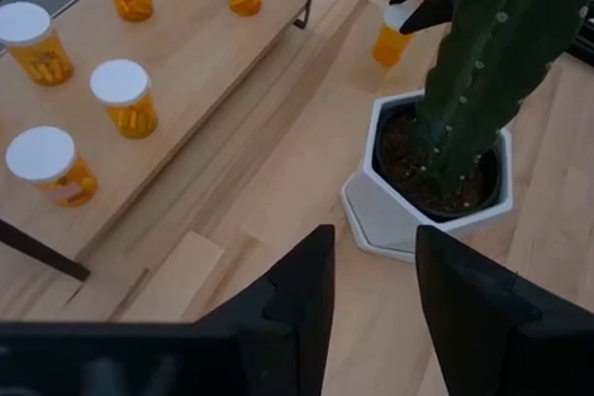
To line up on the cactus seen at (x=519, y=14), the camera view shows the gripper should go up.
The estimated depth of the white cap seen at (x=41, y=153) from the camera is thirty centimetres.
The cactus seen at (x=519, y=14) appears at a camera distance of twenty centimetres.
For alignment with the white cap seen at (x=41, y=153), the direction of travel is left.
